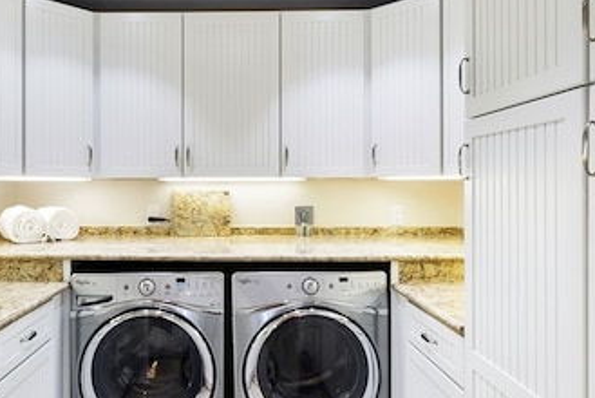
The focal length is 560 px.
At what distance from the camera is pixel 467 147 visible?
1737mm

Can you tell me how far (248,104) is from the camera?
10.1 ft

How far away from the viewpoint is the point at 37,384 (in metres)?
2.06

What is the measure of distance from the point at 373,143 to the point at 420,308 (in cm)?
115

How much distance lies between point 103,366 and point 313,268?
1.02 metres

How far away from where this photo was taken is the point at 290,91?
3088 mm

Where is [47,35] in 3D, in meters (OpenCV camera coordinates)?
(-1.32, -0.86, 2.77)

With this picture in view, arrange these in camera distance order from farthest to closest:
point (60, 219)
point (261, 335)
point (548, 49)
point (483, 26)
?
1. point (60, 219)
2. point (261, 335)
3. point (483, 26)
4. point (548, 49)

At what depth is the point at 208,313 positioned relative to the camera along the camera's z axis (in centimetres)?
243

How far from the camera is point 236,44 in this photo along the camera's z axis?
305 cm

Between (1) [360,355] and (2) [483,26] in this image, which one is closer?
(2) [483,26]

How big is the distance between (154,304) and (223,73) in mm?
1355

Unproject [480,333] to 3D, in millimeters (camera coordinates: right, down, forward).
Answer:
(504, 380, 1660)

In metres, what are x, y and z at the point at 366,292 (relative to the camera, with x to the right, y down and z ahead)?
(0.29, 0.41, 2.51)

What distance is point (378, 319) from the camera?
252 centimetres

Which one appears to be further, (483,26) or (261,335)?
(261,335)

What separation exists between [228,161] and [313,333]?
3.50 ft

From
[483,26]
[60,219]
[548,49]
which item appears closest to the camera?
[548,49]

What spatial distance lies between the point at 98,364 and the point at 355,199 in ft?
5.85

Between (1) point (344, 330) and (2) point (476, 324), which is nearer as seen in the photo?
(2) point (476, 324)

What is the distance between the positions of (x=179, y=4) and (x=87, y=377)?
6.89 feet

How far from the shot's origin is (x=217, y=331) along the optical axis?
2.45 metres

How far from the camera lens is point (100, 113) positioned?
297 cm
